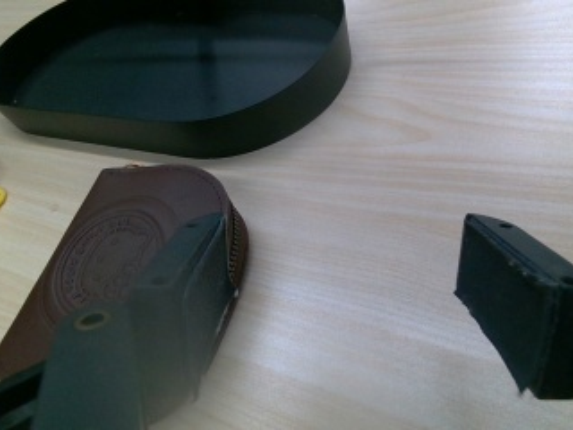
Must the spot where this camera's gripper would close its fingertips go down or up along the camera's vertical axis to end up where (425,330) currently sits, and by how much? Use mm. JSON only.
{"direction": "down", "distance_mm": 37}

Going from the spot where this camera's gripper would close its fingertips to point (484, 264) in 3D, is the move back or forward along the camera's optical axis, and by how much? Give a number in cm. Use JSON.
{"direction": "back", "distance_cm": 2.7}

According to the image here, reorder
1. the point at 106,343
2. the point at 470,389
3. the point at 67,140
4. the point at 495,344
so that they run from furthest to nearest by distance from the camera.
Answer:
the point at 67,140
the point at 470,389
the point at 495,344
the point at 106,343

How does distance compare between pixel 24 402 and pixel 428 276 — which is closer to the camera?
pixel 24 402

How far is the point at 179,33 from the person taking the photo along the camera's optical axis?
0.326m

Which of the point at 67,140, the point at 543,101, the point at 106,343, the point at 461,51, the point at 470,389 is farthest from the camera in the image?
the point at 67,140

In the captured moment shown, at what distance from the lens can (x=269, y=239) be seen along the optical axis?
0.616ft

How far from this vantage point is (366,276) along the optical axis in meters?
0.164

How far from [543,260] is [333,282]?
10.2cm

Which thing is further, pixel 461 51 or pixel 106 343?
pixel 461 51

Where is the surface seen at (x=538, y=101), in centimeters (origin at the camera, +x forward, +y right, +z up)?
(19.1, 12.9, 5.8)

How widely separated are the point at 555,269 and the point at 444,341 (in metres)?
0.083

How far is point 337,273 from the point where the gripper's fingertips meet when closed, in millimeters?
60

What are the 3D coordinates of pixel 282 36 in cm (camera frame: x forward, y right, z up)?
(27.9, -0.3, 12.8)

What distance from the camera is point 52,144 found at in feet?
0.932

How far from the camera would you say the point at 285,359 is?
0.504 ft

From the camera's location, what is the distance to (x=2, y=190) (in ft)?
0.860

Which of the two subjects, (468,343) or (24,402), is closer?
(24,402)

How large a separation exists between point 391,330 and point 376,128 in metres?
0.111

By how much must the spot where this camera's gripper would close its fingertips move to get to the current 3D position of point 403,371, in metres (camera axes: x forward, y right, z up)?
(0.027, 0.027, -0.051)

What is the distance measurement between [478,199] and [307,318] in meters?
0.092

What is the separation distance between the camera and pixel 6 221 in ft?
0.817

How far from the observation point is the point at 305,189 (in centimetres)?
19.9

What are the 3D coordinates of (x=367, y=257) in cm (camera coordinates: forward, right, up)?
(16.8, 3.6, -1.8)

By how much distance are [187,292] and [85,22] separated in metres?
0.390

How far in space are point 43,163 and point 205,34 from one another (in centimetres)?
15.3

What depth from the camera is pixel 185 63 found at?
0.972 feet
